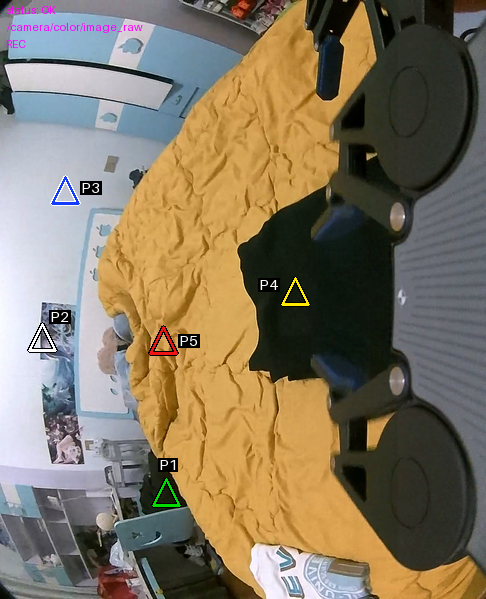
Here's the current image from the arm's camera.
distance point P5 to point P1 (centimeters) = 76.5
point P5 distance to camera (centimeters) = 92.2
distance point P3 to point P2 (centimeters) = 115.2
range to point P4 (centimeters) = 35.6
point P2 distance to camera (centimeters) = 159.4
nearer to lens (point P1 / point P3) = point P1
